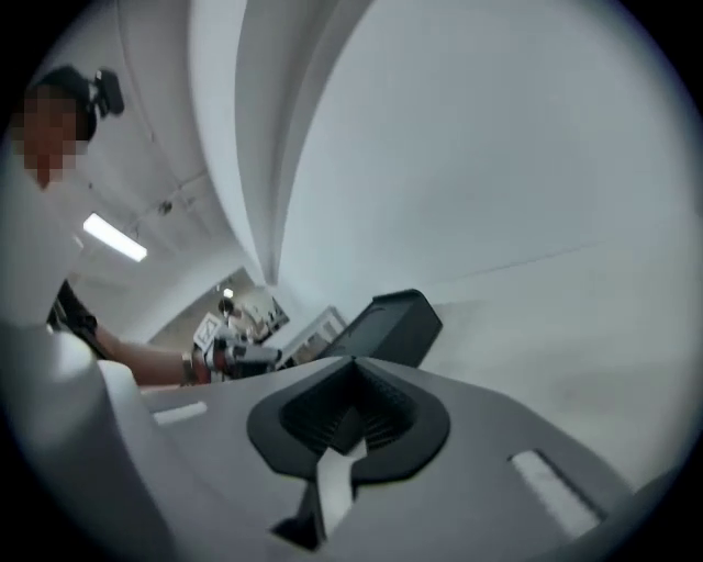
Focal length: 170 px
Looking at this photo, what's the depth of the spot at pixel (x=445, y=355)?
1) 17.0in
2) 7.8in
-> 2
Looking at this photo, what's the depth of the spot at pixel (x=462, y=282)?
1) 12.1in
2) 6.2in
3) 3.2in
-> 1
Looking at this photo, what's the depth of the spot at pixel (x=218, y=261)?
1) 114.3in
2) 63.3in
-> 1
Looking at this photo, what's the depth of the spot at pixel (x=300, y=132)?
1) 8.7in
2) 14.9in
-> 2
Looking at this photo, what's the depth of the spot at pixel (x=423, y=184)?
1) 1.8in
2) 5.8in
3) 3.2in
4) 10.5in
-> 4
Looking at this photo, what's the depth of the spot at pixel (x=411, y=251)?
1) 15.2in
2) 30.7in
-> 1
